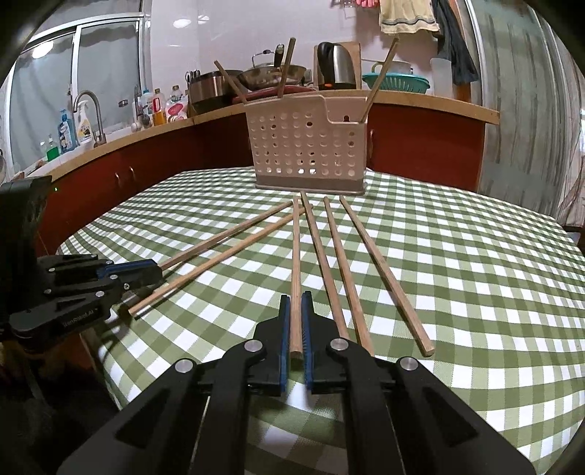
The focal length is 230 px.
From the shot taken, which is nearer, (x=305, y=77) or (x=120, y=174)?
(x=120, y=174)

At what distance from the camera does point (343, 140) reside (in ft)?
0.889

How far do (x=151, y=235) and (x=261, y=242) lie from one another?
6.52 inches

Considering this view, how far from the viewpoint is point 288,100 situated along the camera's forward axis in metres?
0.259

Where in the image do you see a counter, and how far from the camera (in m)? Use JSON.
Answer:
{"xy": [431, 100], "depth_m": 0.399}

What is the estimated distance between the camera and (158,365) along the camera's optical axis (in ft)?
0.364

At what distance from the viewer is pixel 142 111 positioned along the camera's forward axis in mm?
898

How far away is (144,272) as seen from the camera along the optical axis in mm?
159

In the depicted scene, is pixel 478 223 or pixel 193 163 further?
pixel 193 163

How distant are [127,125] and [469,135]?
167.0cm

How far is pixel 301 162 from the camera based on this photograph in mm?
315

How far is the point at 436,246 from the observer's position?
0.192 m

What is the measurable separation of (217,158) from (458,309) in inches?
38.14

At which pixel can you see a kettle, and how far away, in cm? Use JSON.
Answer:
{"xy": [335, 67], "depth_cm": 59.6}

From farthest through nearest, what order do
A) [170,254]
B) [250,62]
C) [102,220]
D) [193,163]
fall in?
[250,62], [193,163], [102,220], [170,254]

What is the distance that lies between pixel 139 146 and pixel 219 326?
0.846 meters

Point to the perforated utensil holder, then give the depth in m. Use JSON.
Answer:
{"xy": [309, 145], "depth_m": 0.292}

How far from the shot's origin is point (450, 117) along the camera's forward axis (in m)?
0.407

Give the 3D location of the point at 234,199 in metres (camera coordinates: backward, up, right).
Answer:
(-0.334, 0.072, -0.093)

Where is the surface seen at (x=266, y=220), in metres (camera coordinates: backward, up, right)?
(-0.263, 0.030, -0.032)

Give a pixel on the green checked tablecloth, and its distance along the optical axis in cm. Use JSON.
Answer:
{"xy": [475, 292], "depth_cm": 13.5}
